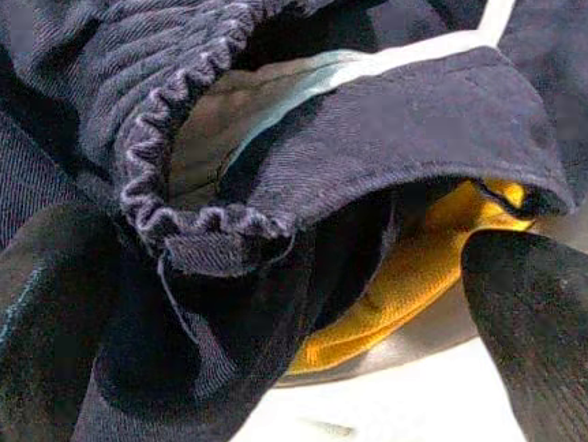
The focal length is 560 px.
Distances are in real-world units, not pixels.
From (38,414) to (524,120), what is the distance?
90 mm

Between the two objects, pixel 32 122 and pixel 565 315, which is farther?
pixel 32 122

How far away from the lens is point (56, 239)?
0.256 ft

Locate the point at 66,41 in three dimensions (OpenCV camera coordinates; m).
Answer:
(-0.040, -0.032, 0.094)

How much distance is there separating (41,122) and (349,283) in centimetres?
7.2

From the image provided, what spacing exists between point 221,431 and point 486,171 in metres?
0.06

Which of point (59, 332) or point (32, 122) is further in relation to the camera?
point (32, 122)

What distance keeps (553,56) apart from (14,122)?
12.5cm

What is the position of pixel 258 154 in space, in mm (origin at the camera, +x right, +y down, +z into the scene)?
(-6, -11, 92)

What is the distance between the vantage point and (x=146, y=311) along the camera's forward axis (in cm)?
9.6

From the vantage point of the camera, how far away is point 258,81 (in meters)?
0.10

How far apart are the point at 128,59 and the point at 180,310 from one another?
0.04m

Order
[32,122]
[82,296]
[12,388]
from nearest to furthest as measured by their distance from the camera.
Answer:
[12,388]
[82,296]
[32,122]

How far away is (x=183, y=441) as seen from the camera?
0.321 feet

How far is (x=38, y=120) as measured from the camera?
103 mm

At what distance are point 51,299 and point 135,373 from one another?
1.23 inches

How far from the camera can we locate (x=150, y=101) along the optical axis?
8.1 cm

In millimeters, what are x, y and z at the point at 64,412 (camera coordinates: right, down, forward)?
(-33, 27, 77)

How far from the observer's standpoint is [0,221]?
0.343ft

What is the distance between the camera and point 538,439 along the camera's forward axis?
83mm

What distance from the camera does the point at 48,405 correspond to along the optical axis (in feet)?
0.23

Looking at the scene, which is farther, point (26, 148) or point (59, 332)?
point (26, 148)

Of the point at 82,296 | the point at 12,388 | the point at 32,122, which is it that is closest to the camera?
the point at 12,388
